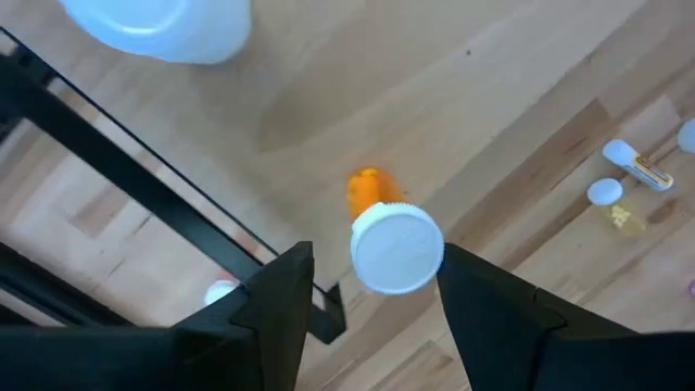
Euclidean distance pixel [103, 227] to pixel [607, 316] (centimetres)	52.4
the orange bottle at [388, 236] depth (centimetres)	9.9
distant one of pixel [359, 193], pixel [228, 263]	pixel [359, 193]
dist the orange bottle at [388, 236] to pixel [490, 61] (centimetres)	9.4
point-to-point distance pixel [33, 203]–pixel [228, 263] (centimetres)	27.3
range pixel [359, 193] to pixel [571, 238] (centimetres)	30.6
pixel [571, 238] distance from viewpoint (centimetres)	35.4
